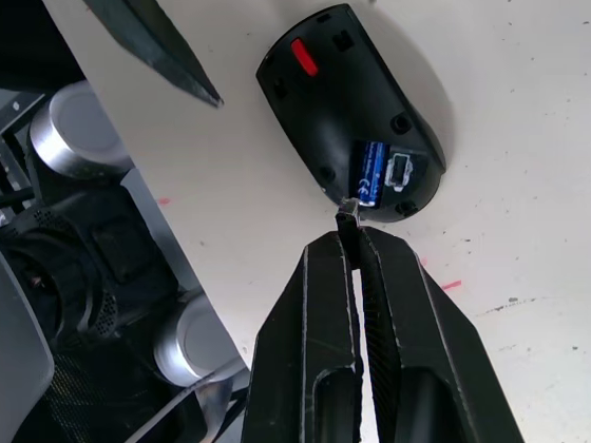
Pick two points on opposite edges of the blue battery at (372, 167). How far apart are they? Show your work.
Actual size ≈ 3.2 cm
Edges: (366, 206), (376, 143)
Size in pixels = √((376 − 366)² + (206 − 143)²) = 64 px
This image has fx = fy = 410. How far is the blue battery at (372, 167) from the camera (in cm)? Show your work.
Distance from the camera = focal length × actual size ÷ size in pixels = 410 × 3.2 ÷ 64 = 20.5 cm
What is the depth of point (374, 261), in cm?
7.9
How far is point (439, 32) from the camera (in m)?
0.191
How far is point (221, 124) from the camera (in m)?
0.232
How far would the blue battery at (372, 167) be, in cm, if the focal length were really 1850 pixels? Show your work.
Distance from the camera = focal length × actual size ÷ size in pixels = 1850 × 3.2 ÷ 64 = 92.5 cm
